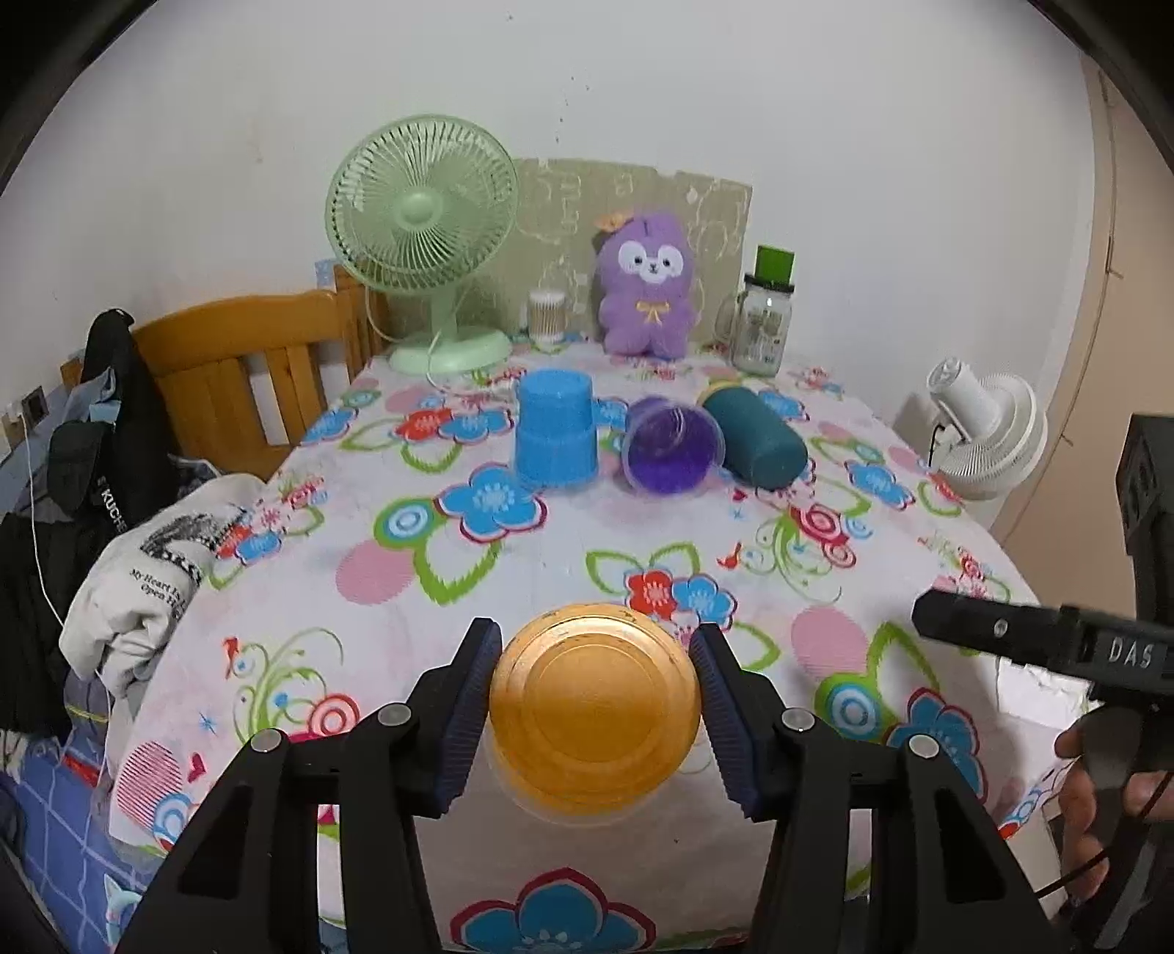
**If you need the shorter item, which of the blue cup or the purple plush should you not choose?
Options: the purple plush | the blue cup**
the purple plush

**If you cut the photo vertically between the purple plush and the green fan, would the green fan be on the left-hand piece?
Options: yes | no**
yes

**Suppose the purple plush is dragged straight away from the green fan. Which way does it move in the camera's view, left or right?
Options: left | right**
right

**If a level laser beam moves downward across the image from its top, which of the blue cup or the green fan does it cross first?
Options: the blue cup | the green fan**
the green fan

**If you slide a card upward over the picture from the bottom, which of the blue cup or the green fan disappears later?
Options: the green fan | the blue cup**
the green fan

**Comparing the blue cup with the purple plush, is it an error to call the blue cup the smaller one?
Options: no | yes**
no

